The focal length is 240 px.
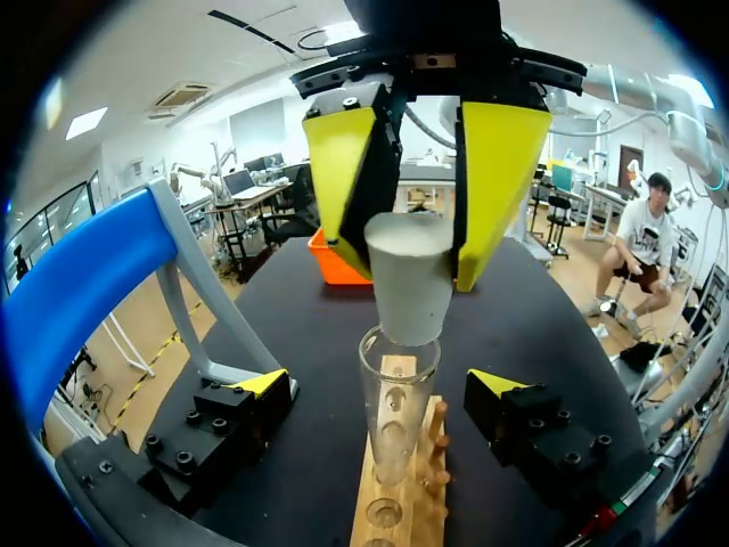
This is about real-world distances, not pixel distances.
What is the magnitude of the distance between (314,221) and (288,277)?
1.204 metres

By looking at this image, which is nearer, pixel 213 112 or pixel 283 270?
pixel 283 270

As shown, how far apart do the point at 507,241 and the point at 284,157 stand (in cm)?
563.2

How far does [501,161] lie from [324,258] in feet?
1.279

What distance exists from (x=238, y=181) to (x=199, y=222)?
2.787m

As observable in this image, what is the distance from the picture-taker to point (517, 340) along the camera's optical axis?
1.023 feet

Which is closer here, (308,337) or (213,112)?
(308,337)

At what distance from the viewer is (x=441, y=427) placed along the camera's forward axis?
211 mm

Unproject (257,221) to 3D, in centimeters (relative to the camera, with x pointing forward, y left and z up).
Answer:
(257.1, 140.9, 75.8)

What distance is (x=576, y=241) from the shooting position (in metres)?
2.473

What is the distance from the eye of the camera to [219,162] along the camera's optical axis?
2.169 meters

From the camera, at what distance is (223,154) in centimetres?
242.8

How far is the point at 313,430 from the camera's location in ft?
0.741

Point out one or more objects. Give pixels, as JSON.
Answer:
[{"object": "test tube", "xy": [395, 422]}, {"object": "pale stopper", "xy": [407, 285]}]

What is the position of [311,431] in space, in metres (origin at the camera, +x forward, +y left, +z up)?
(0.225, 0.071, -0.161)

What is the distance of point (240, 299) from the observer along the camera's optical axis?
444 millimetres

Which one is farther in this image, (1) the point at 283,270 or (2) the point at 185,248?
(1) the point at 283,270

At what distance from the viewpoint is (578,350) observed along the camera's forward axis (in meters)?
0.271
